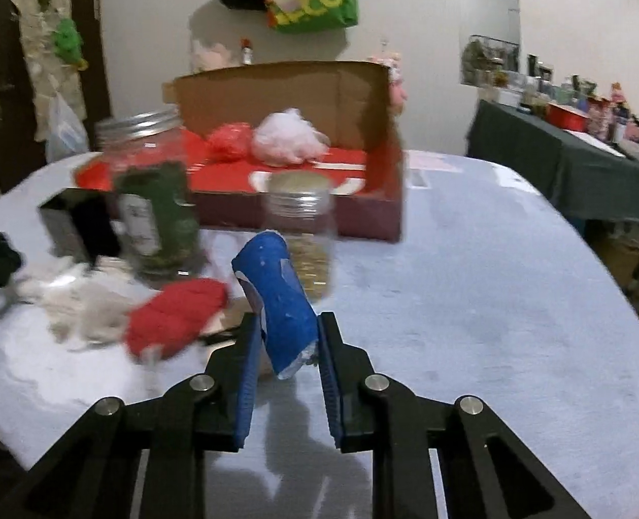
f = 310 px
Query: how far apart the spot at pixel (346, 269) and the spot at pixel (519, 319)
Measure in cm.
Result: 13.5 centimetres
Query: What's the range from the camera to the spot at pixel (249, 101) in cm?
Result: 44.5 centimetres
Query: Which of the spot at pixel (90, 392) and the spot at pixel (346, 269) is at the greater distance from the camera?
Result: The spot at pixel (346, 269)
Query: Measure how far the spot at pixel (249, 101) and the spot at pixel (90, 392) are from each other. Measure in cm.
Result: 45.5 centimetres
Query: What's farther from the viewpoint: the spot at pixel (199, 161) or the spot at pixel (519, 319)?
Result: The spot at pixel (199, 161)
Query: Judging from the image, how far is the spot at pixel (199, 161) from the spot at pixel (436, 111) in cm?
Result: 111.4 centimetres
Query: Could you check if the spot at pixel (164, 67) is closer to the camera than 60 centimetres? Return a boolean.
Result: False
